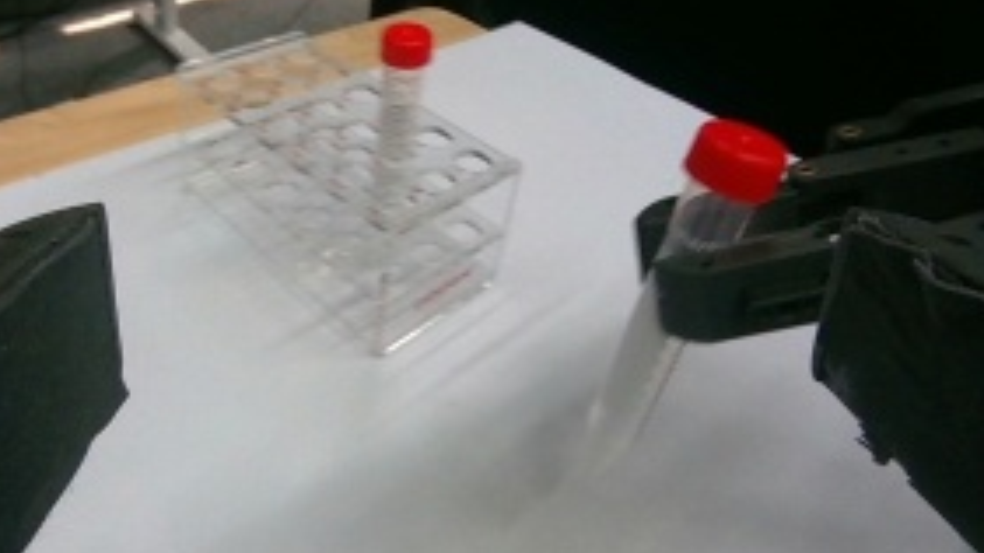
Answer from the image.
Width-wise, the red cap at pixel (737, 155) comes in at 2.0 cm.
Seen from the camera, the red cap at pixel (737, 155) lies at a depth of 16.7 cm.
